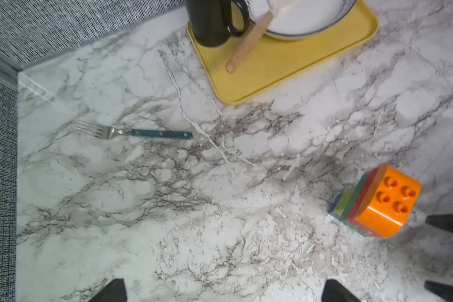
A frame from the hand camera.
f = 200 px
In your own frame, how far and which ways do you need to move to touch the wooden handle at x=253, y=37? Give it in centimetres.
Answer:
5.2 centimeters right, 12.4 centimeters up and 31.2 centimeters forward
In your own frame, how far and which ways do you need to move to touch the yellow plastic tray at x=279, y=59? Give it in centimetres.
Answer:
10.6 centimeters right, 9.7 centimeters up and 34.9 centimeters forward
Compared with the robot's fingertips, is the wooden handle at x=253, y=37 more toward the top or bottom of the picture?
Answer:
Top
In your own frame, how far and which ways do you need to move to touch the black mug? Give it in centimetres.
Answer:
1.8 centimeters left, 16.8 centimeters up and 33.4 centimeters forward
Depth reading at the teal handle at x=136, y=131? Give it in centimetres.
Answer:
Roughly 36.1 centimeters
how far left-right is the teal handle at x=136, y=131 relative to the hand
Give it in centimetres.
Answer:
14.9 centimeters left
